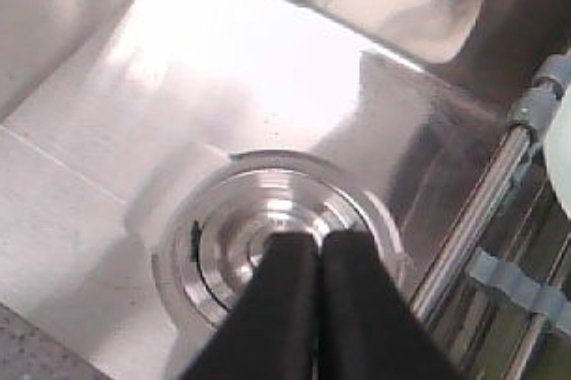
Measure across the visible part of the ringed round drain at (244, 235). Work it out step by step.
True size ≈ 11.9 cm
Edges: (173, 254), (378, 202)
Apparent size = sqrt((378 - 173)^2 + (254 - 202)^2) = 211 px
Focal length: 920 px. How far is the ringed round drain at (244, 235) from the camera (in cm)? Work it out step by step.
Depth = focal length * true size / apparent size = 920 * 11.9 / 211 = 51.9 cm
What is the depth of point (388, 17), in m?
0.590
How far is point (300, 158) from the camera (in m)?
0.548
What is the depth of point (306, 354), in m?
0.086
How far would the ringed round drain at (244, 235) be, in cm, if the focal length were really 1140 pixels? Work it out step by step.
Depth = focal length * true size / apparent size = 1140 * 11.9 / 211 = 64.3 cm
